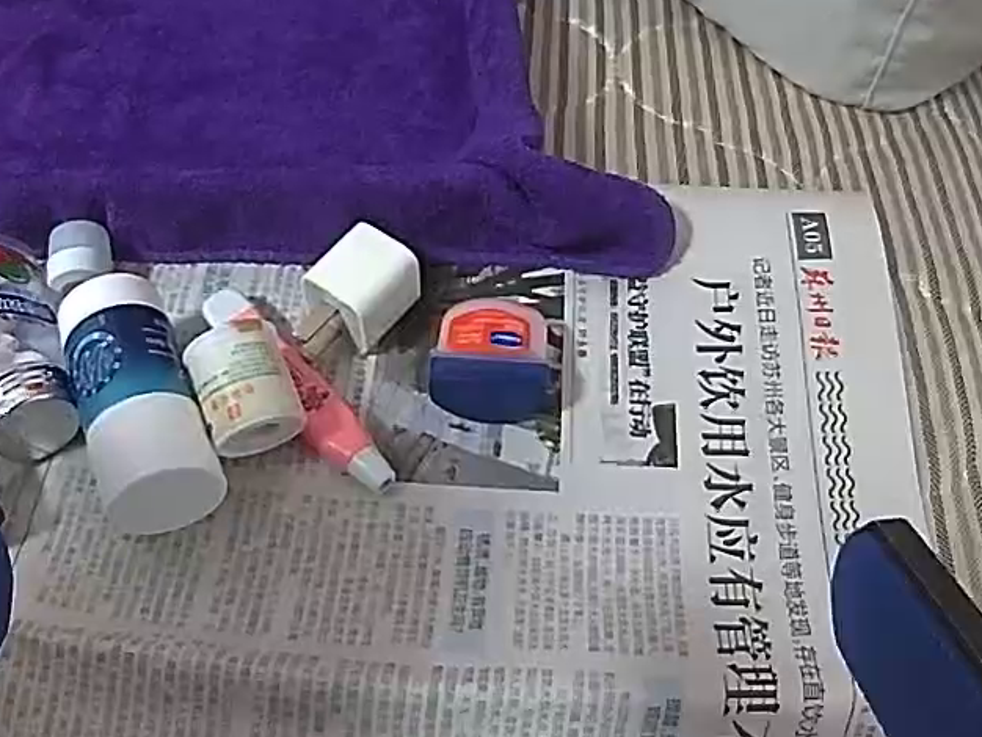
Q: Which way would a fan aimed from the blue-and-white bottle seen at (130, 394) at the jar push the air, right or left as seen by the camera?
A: Right
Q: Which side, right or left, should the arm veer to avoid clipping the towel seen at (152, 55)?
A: Right
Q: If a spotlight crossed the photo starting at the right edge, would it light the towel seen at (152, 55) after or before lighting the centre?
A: After
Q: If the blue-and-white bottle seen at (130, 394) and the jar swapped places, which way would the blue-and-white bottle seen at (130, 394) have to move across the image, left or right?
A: Right
